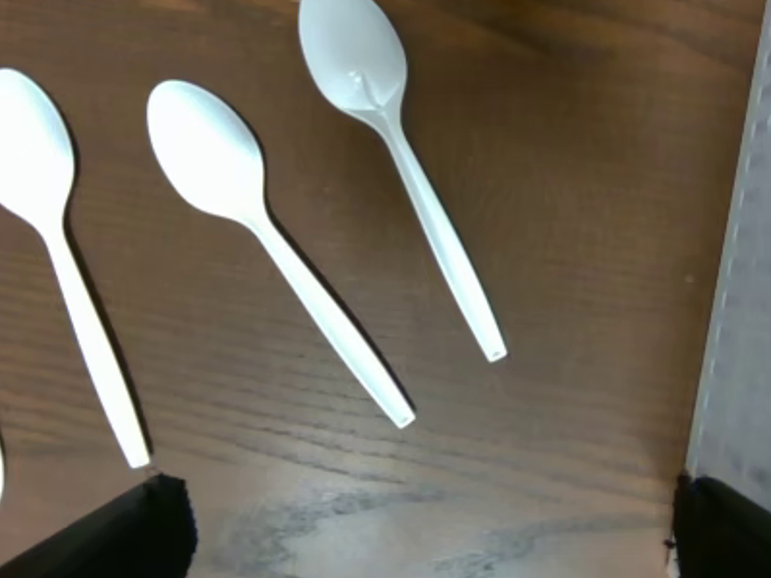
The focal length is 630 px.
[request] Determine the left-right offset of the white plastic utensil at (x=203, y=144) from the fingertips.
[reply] left: 8.8 cm
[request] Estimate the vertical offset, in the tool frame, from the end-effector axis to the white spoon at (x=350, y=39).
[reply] up: 5.2 cm
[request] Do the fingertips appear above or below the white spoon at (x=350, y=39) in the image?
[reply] below
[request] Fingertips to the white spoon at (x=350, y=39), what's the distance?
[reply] approximately 20.5 cm
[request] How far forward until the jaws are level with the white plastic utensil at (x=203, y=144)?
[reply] approximately 17.9 cm
